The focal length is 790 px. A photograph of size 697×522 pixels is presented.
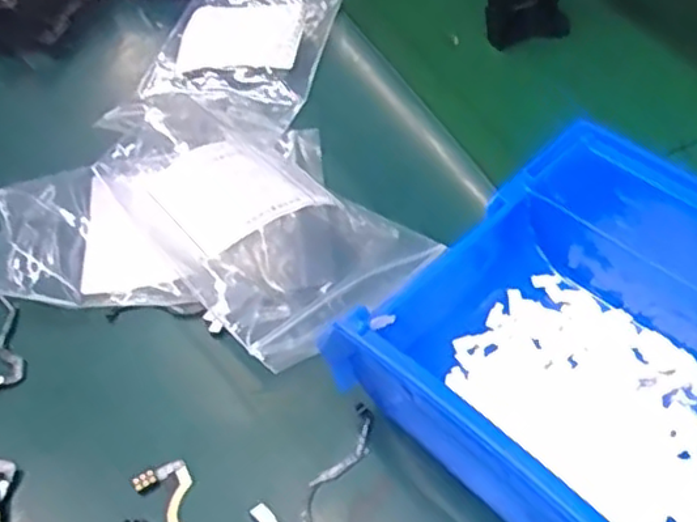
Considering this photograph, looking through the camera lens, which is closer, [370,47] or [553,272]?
[553,272]

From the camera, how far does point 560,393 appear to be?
26.9cm

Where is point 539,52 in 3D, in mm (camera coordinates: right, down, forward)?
(105, -114, 429)

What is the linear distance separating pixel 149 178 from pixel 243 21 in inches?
6.15

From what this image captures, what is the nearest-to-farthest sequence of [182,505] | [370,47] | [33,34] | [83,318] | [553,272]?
[182,505] < [553,272] < [83,318] < [370,47] < [33,34]

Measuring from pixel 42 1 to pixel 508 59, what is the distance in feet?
0.92

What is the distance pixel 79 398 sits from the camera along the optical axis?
325mm

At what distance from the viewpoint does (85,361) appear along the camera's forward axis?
13.03 inches

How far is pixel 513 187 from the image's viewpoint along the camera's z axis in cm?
28.9

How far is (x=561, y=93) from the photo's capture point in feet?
1.31

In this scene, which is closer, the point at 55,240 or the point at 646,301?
the point at 646,301

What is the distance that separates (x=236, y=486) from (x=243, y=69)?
241mm

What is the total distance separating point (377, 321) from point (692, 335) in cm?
11.1

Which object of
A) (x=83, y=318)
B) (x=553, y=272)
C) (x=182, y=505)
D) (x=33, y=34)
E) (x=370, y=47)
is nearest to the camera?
(x=182, y=505)

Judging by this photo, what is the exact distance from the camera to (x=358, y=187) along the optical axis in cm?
37.2

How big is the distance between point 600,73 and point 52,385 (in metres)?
0.30

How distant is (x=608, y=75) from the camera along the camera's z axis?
407mm

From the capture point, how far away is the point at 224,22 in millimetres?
454

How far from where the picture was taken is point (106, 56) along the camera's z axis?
498 mm

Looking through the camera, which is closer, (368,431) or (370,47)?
(368,431)

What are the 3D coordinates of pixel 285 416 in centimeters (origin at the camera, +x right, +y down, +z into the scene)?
(-2.2, 5.6, 28.8)

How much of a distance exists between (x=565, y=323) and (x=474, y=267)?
0.131ft

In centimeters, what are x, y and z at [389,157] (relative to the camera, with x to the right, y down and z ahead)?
(1.9, -4.9, 37.2)
